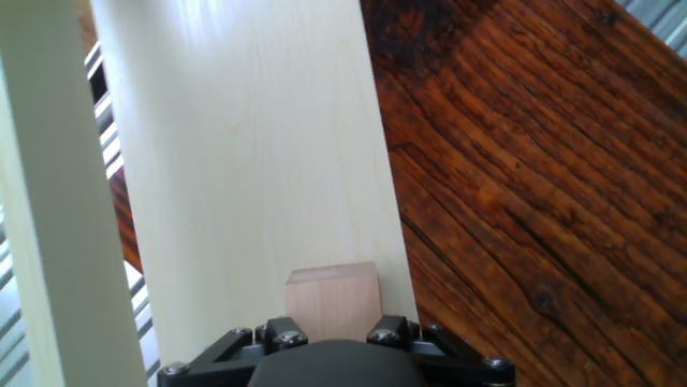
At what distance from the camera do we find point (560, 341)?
22.19 inches

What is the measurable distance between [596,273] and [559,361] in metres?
0.110

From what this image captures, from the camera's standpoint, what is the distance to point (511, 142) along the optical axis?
0.561 metres

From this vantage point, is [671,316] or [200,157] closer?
[200,157]

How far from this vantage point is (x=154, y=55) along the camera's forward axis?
26.4 centimetres

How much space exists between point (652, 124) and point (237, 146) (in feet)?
1.682

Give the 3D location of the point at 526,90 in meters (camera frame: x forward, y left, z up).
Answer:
(0.561, -0.207, 0.113)

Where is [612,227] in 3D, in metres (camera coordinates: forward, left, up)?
(0.563, -0.307, -0.044)

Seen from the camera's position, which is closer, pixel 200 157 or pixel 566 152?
pixel 200 157

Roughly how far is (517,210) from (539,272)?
7.6cm

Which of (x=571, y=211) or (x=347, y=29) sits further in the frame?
(x=571, y=211)

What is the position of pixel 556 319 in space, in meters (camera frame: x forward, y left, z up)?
(0.563, -0.242, -0.151)

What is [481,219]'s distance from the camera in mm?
562

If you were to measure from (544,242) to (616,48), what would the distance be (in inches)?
9.35

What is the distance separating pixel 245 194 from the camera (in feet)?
0.859

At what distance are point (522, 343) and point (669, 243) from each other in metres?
0.206

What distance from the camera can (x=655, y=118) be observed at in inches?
22.16

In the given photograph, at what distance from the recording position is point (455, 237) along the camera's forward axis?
1.842 feet

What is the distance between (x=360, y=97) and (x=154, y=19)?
119 mm

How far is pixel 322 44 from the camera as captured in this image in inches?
10.22

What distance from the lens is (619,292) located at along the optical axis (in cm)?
56.4
